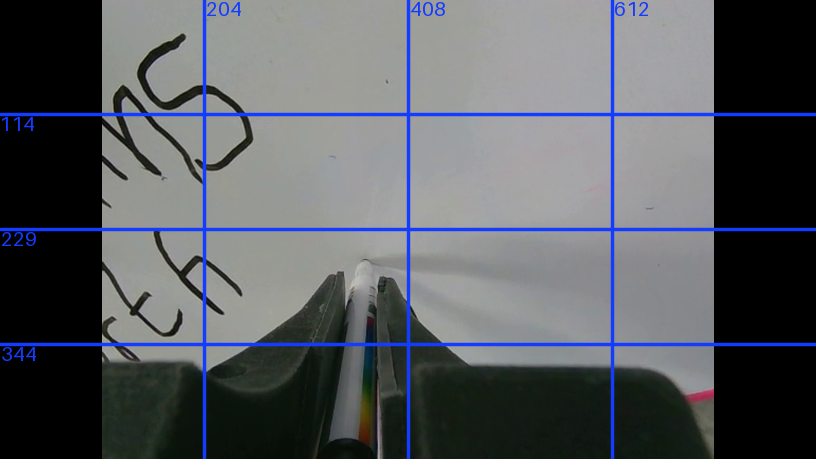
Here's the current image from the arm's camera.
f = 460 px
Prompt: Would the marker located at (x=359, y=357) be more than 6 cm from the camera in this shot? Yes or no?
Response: Yes.

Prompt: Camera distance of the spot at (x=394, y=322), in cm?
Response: 10.3 cm.

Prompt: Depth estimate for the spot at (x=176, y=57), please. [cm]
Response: 16.4 cm.

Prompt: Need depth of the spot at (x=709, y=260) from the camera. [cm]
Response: 19.6 cm.

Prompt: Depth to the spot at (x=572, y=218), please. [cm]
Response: 19.0 cm.

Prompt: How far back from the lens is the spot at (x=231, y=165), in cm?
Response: 18.6 cm.

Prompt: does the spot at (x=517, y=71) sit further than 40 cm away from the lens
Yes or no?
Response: No.

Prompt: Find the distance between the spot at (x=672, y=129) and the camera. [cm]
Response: 16.8 cm.

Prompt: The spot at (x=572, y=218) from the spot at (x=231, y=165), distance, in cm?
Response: 14.2 cm.

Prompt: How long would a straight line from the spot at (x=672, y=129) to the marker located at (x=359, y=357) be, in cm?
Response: 14.0 cm.

